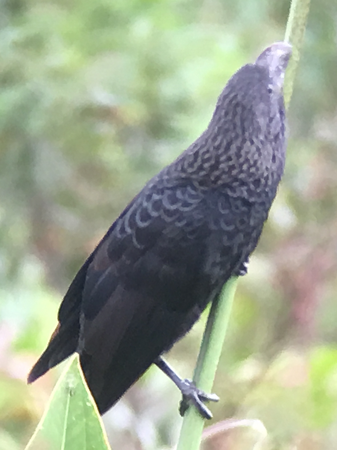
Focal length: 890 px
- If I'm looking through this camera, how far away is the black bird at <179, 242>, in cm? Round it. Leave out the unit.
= 51
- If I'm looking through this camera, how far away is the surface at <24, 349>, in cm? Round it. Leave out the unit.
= 64
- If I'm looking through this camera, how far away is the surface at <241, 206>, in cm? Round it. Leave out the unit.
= 50
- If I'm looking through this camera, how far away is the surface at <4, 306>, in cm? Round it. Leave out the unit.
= 70
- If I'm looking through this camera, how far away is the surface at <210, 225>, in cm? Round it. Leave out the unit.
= 51
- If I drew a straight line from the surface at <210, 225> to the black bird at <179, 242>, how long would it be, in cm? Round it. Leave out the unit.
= 2
